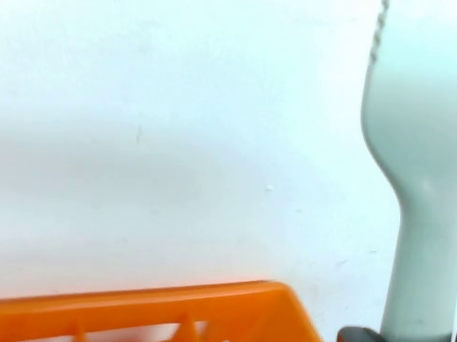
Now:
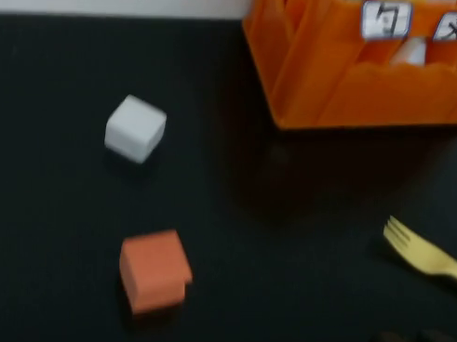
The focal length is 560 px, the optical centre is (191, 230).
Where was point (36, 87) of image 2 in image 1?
out of view
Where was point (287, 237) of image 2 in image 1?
out of view
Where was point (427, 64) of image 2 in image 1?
out of view
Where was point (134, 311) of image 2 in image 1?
out of view
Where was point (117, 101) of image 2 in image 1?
out of view
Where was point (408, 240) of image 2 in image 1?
out of view
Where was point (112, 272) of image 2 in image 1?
out of view
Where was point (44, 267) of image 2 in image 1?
out of view
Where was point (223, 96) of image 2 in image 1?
out of view
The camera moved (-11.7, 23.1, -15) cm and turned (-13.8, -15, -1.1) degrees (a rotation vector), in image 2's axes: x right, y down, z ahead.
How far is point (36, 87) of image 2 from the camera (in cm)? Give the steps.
Match in image 1: out of view, so can't triangulate
Estimated depth ≈ 47.7 cm
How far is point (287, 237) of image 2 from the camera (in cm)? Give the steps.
Match in image 1: out of view, so can't triangulate
Estimated depth ≈ 44.1 cm
